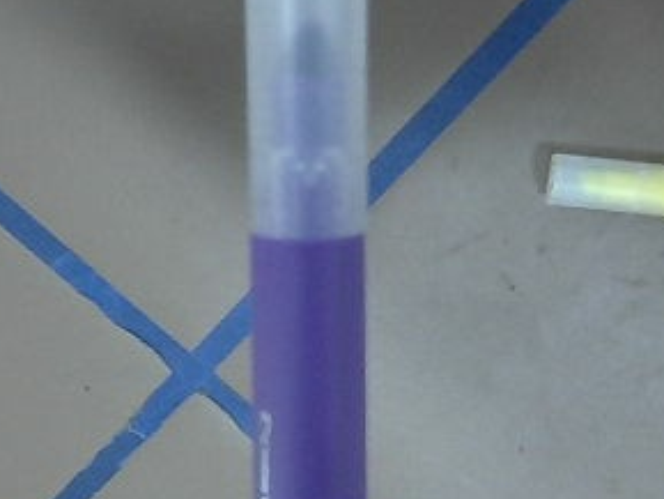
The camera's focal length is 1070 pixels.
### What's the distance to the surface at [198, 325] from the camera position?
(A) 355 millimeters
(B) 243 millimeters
A

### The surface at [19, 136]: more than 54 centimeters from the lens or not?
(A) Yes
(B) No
B

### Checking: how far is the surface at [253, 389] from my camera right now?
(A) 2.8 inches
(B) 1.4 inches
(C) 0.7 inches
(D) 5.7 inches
D

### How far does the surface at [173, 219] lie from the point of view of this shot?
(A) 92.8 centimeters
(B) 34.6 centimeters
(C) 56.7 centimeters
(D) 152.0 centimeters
B

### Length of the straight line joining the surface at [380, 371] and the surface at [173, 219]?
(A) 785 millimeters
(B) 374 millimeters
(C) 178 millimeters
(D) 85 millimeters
D

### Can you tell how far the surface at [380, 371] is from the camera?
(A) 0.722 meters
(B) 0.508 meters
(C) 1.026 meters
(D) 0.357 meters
D

